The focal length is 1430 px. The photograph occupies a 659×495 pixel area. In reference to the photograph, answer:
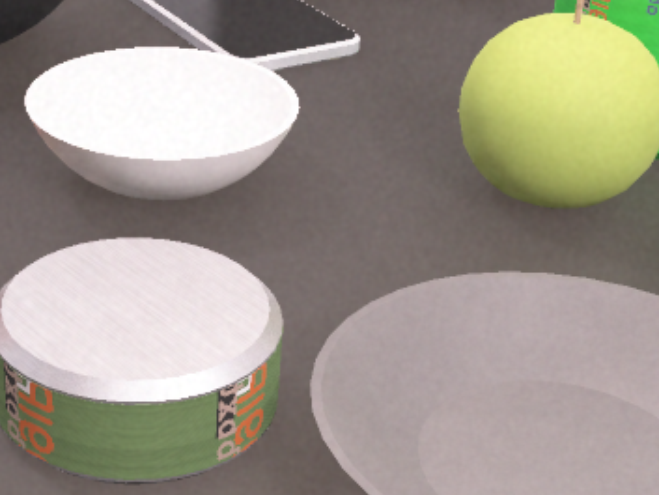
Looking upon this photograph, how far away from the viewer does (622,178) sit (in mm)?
528

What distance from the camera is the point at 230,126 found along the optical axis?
1.891ft

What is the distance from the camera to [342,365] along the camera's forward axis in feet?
1.361

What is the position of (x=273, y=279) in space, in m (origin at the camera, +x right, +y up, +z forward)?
(-0.019, -0.011, 0.494)

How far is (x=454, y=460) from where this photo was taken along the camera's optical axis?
0.407 metres

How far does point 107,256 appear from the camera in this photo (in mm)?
430

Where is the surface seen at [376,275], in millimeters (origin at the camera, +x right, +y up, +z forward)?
(16, -10, 501)

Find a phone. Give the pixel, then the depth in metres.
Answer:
(230, 10), 0.696 metres

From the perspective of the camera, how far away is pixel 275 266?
50.2cm

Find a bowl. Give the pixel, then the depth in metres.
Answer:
[161, 118], 0.583 metres

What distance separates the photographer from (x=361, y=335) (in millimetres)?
428

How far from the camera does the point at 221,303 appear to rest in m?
0.412
